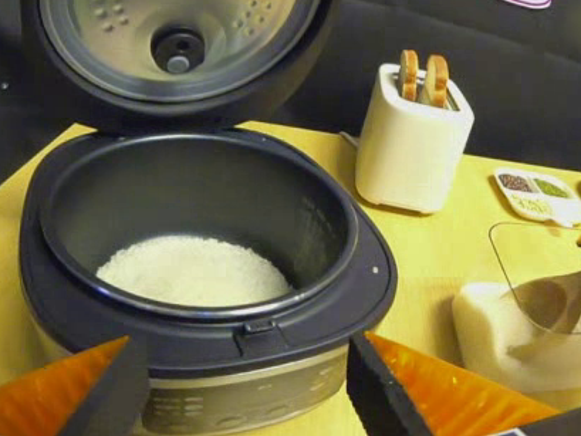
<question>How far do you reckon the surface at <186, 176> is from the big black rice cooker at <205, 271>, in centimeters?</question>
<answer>9.5 centimeters</answer>
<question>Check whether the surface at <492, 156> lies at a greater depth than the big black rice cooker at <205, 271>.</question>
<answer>yes</answer>
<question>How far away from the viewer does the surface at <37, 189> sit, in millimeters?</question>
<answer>280 millimeters</answer>
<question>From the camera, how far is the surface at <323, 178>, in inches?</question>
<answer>13.7 inches</answer>
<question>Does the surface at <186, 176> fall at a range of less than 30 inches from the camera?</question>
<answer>yes</answer>
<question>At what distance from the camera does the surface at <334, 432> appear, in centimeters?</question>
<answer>31.6 centimeters</answer>
